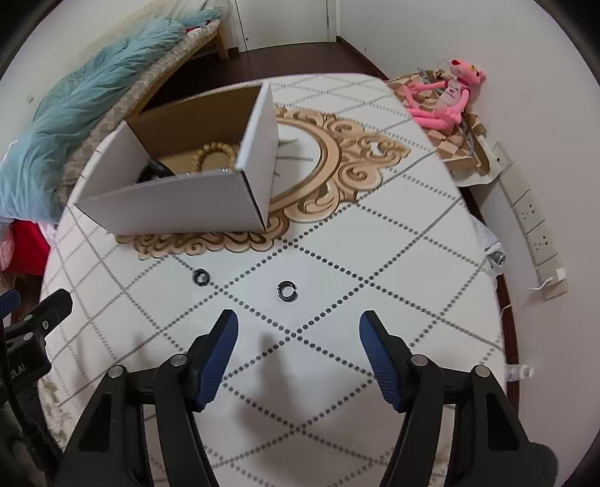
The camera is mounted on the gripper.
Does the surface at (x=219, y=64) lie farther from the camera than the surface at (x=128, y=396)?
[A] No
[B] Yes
B
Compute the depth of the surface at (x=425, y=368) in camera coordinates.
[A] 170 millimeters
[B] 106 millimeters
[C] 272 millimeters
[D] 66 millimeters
D
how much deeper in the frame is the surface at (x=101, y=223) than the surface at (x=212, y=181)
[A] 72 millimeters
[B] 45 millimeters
B
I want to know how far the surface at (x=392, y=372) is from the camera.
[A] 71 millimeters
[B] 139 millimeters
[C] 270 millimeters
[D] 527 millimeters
A
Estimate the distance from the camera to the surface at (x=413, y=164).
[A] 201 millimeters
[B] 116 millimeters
A
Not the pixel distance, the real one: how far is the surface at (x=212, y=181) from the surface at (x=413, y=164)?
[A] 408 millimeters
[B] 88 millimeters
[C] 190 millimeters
C
